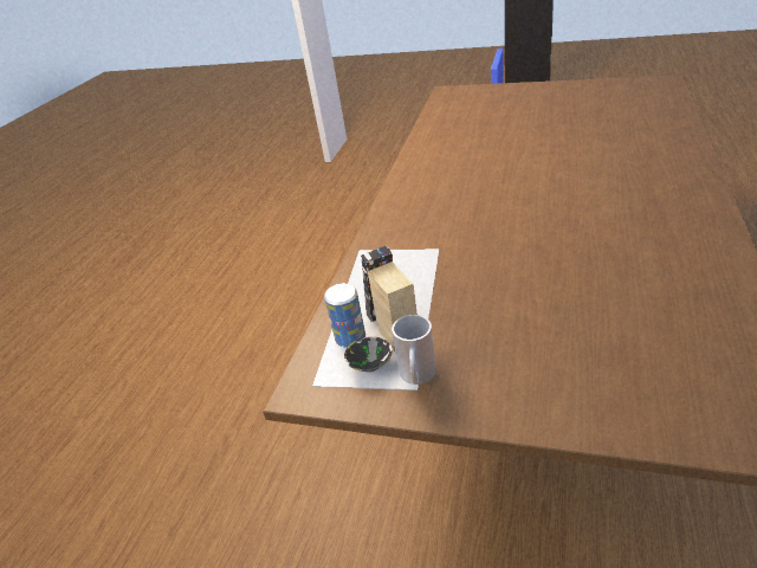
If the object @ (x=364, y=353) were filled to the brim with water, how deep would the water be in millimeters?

28

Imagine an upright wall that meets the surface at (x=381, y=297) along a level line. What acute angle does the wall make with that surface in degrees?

1

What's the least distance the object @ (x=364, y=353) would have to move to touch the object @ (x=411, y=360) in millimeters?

14

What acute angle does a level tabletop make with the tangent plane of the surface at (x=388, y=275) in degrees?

0

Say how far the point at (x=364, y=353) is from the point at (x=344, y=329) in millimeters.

62

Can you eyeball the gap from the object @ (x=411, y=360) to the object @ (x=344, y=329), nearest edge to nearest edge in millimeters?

106

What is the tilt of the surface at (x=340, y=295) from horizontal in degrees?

1

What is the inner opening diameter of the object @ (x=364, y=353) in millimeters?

87

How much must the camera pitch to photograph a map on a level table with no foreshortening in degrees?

53

